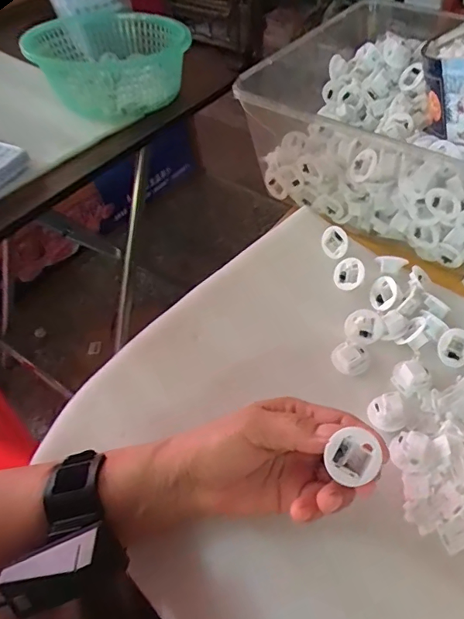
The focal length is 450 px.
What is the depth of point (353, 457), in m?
0.27
